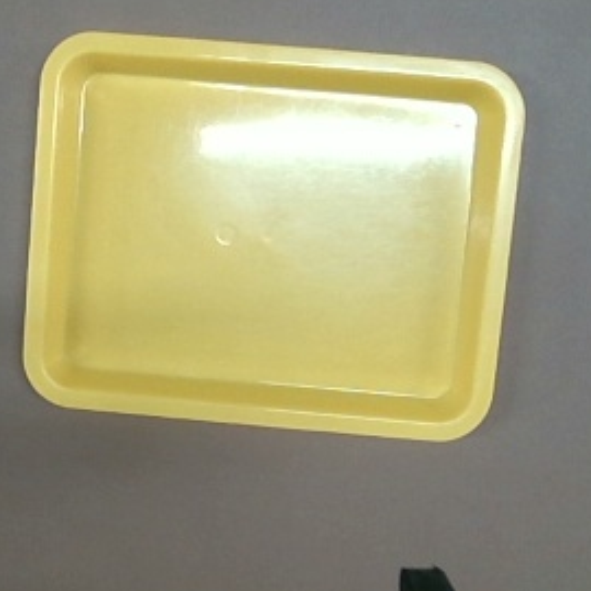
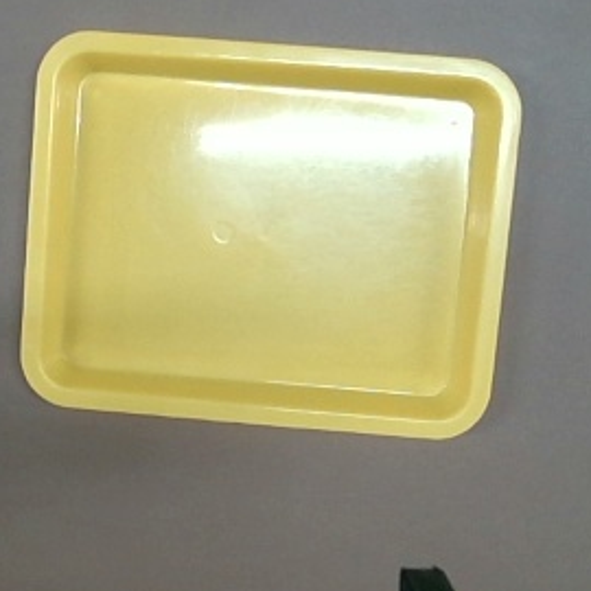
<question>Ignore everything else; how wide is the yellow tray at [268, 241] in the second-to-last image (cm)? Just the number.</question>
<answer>33.1</answer>
